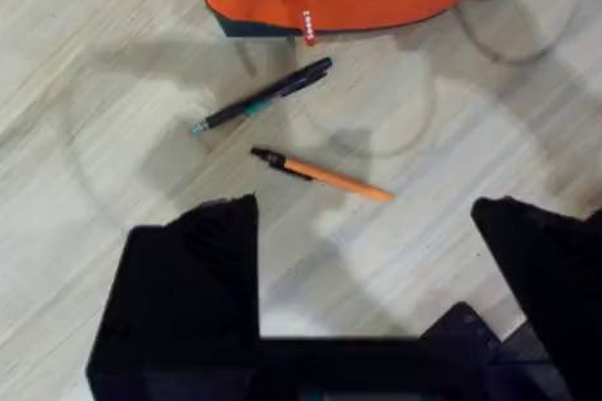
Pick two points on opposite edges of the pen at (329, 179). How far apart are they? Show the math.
Real size ~ 14.5 cm
Edge pixels: (250, 152), (391, 200)
Size in the image = sqrt((391 - 250)**2 + (200 - 152)**2) = 149 px
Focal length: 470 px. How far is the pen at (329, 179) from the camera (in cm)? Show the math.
Distance = focal length * real size / size in the image = 470 * 14.5 / 149 = 45.7 cm
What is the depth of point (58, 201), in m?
0.427
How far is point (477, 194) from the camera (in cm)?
47.4
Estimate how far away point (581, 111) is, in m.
0.476
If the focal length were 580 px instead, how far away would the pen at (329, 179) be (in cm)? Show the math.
Distance = focal length * real size / size in the image = 580 * 14.5 / 149 = 56.4 cm
